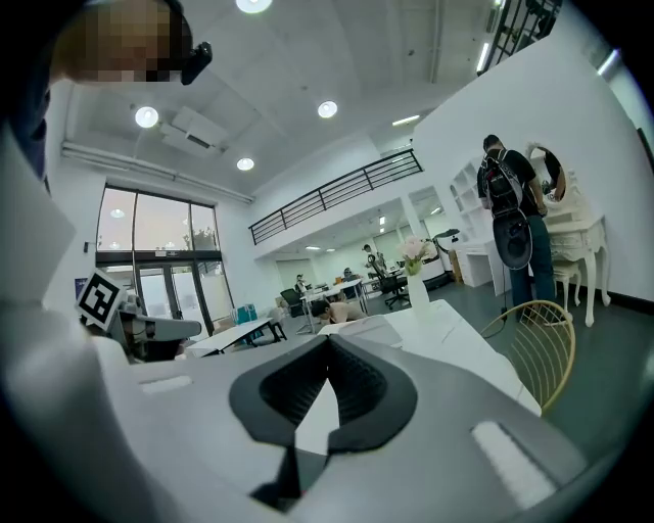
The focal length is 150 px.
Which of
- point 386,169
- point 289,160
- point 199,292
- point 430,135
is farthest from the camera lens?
point 289,160

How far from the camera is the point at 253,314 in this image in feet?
11.301

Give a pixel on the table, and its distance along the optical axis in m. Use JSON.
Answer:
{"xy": [449, 332], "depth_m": 0.408}

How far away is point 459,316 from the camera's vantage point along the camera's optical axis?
0.460 m

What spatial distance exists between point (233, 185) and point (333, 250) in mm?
4840

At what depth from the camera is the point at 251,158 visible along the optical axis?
4407mm

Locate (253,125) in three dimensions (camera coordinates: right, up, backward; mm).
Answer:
(-2164, 3830, -3321)

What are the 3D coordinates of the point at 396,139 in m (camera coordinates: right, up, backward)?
(2.528, 4.505, -4.683)

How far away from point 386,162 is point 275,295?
5842 mm

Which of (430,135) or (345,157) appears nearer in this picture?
(430,135)

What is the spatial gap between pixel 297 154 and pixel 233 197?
2.732m

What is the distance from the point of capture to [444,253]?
2.722 meters

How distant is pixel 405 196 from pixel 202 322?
6030 millimetres

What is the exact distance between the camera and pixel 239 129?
10.701 ft

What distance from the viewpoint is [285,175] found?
483.9cm

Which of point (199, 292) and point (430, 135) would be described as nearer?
point (430, 135)

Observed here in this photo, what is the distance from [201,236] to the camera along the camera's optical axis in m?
3.865

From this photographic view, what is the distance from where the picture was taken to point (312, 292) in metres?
2.833
